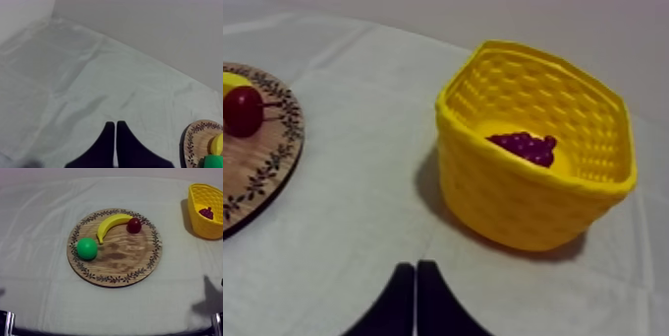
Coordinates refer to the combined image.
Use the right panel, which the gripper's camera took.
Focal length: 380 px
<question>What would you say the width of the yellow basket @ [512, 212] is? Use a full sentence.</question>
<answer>Side to side, the width of the yellow basket @ [512, 212] is about 0.167 meters.</answer>
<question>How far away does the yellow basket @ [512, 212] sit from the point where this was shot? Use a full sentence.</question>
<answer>The distance between the lens and the yellow basket @ [512, 212] is 0.295 meters.</answer>
